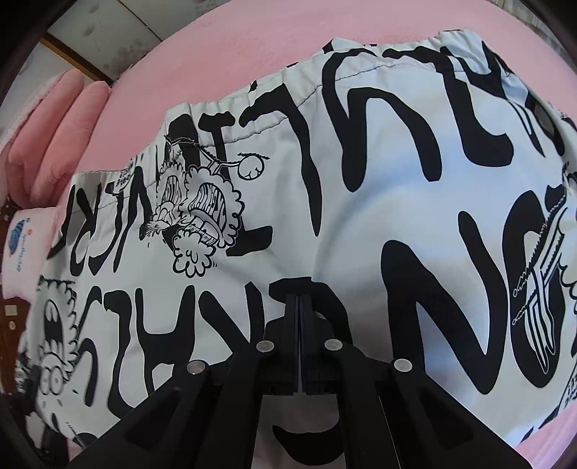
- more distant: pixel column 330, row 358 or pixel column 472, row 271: Pixel column 472, row 271.
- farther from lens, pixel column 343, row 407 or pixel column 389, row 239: Pixel column 389, row 239.
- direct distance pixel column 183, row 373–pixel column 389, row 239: 13.2 cm.
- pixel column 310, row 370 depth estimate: 7.2 cm.
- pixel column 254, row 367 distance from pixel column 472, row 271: 13.4 cm.
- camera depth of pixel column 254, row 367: 6.8 cm.
